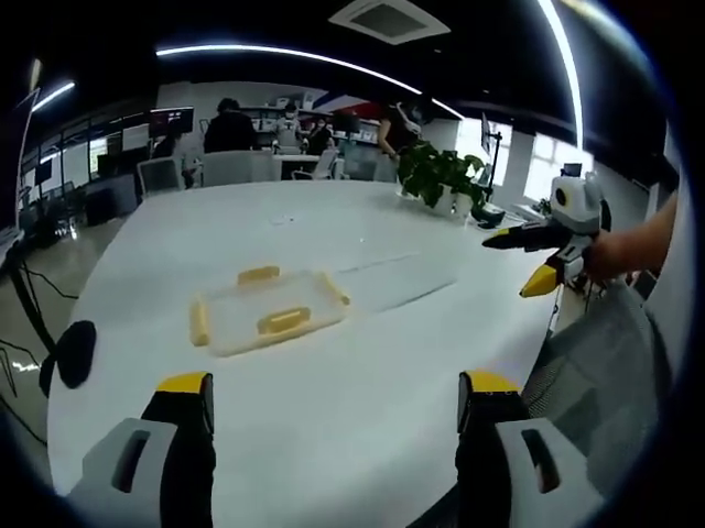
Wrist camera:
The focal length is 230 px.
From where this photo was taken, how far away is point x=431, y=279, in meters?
0.406 meters.
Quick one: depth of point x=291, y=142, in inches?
152.6 inches.
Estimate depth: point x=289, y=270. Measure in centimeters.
37.3 centimeters.
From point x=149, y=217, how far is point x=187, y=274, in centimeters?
46.0 centimeters.
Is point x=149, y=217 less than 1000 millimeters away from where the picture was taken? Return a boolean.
True
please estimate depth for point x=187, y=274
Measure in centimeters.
31.8 centimeters.
